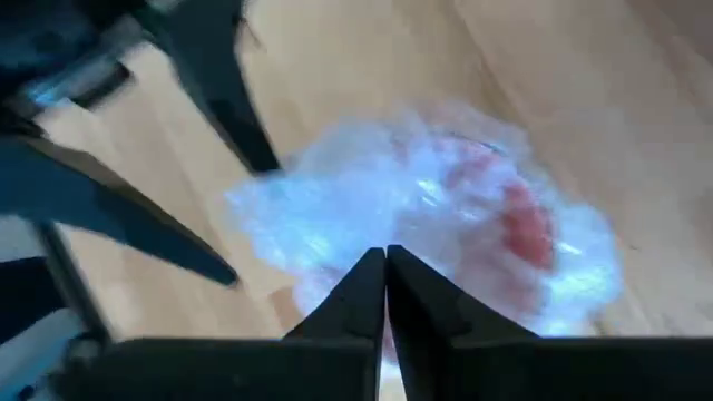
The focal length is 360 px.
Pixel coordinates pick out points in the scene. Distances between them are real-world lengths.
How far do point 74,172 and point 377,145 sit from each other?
0.551 feet

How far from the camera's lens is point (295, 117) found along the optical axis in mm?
240

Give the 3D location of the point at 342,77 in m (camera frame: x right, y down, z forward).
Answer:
(-0.009, -0.083, 0.240)

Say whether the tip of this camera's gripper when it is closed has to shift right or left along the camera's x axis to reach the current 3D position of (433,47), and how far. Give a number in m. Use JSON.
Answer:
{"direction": "right", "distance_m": 0.041}

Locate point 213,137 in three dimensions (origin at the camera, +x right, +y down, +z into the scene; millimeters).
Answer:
(-97, -44, 244)

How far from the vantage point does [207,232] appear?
0.24 metres

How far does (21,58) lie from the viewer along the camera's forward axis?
0.10 meters

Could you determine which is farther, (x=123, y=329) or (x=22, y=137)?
(x=123, y=329)

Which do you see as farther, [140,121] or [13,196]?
[140,121]

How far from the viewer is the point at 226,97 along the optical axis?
0.11 m

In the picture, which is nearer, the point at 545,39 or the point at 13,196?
the point at 13,196

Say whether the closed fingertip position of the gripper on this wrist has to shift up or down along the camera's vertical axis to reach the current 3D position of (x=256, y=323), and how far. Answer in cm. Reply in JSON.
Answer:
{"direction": "down", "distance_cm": 5.9}

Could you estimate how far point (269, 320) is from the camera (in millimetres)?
230

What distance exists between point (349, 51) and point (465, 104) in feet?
0.28

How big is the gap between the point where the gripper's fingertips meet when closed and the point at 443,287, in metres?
0.04

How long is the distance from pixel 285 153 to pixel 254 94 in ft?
0.15

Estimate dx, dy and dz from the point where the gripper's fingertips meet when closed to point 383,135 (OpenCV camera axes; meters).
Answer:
(0.007, -0.062, 0.126)

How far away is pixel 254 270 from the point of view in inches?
9.19

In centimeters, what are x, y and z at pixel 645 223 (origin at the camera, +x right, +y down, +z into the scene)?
(18.0, 1.3, 22.2)

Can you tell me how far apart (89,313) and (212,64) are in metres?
0.23

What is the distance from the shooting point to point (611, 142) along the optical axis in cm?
22.7

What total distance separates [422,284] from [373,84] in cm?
18.7

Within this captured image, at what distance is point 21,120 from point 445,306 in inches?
4.59

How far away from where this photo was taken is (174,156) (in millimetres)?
245

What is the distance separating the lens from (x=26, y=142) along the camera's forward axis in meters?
0.09
